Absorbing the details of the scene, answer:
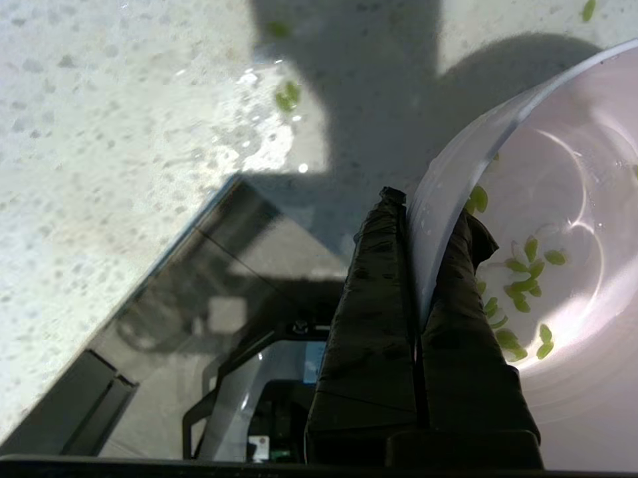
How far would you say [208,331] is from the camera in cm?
19.8

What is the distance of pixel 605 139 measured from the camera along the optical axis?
0.15 metres

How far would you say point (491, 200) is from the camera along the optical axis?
165mm

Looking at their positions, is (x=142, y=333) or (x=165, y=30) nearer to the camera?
(x=165, y=30)

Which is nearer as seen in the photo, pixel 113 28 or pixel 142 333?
pixel 113 28

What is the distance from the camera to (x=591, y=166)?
0.521 feet

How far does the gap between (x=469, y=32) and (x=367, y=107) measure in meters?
0.05

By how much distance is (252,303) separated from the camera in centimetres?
19.4

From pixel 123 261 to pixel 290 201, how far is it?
0.07 meters

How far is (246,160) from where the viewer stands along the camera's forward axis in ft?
0.58

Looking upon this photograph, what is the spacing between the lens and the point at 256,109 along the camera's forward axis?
6.75 inches

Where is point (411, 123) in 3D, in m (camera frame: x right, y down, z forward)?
(0.039, -0.048, 0.176)

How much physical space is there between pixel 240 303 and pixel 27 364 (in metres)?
0.09

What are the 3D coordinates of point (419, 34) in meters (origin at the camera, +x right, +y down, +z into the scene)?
(0.040, -0.080, 0.167)

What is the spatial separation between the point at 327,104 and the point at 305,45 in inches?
0.90

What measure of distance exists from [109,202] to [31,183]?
0.03 m

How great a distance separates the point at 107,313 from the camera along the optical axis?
0.631 feet

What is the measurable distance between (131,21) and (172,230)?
77 millimetres

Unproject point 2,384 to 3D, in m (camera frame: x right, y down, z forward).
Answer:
(-0.134, 0.062, 0.197)

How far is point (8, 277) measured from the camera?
184mm
